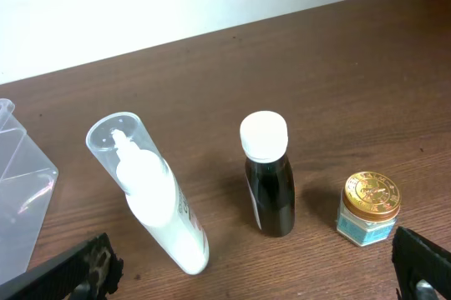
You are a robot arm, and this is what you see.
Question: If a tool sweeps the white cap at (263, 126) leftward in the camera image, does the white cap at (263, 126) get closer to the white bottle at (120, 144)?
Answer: yes

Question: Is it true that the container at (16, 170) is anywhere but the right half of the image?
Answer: yes

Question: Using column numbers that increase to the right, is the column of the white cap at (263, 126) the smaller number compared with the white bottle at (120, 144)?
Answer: no

